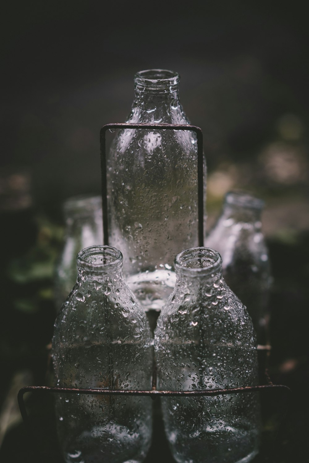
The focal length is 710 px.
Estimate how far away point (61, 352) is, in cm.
58.8
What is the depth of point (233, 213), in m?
0.754
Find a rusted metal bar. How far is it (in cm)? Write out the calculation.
Position in the image: (140, 393)
Endpoints: (17, 395), (290, 389)
Apparent size = √((290 - 17)² + (395 - 389)²) = 273 px
Physical size ≈ 21.4 cm
Depth = focal length · physical size / apparent size = 710 · 21.4 / 273 = 55.7 cm
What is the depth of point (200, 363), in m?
0.579
